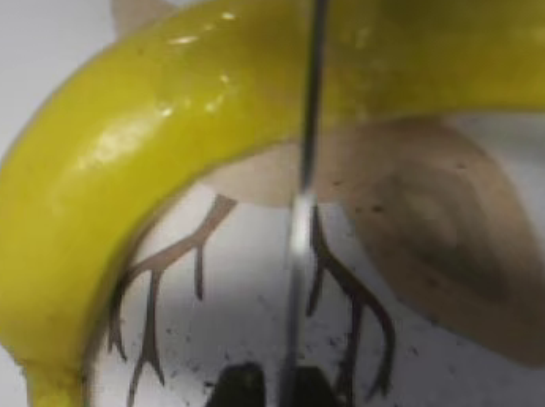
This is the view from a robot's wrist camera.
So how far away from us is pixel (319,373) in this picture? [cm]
11.6 cm
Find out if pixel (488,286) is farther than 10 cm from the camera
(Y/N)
Y
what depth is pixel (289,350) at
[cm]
18.6 cm
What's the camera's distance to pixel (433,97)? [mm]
155 mm
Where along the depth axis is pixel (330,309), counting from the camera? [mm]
186 mm
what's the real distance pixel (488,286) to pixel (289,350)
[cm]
5.0 cm
